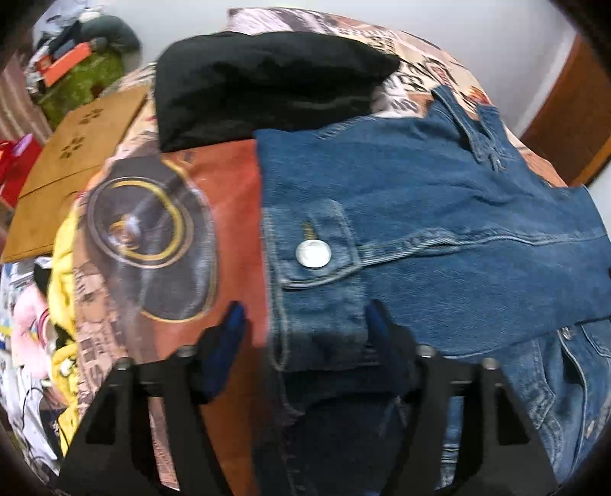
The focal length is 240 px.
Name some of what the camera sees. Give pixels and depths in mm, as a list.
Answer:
- black garment [262,84]: 159 mm

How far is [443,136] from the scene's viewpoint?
0.633 feet

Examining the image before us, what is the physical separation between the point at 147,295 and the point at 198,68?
17.8 cm

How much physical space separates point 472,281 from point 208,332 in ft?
0.491

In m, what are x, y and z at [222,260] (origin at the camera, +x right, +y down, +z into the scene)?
(-0.056, 0.009, 0.149)

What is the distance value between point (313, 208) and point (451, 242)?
92 millimetres

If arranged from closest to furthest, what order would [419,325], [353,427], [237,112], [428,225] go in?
[353,427], [419,325], [428,225], [237,112]

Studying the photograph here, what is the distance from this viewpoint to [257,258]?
15.7 centimetres

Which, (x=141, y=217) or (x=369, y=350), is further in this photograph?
(x=141, y=217)

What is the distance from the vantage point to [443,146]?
0.190m

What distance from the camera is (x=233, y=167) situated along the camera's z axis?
7.13 inches

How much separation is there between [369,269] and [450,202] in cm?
8.8

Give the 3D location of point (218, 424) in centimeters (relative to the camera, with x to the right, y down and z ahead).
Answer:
(-5.5, 11.2, 10.7)

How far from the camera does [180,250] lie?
143mm

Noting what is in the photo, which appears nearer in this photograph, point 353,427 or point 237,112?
point 353,427

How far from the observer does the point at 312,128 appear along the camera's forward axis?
204 mm

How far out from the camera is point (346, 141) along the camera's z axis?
0.618 feet

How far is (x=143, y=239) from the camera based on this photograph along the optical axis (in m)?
0.135
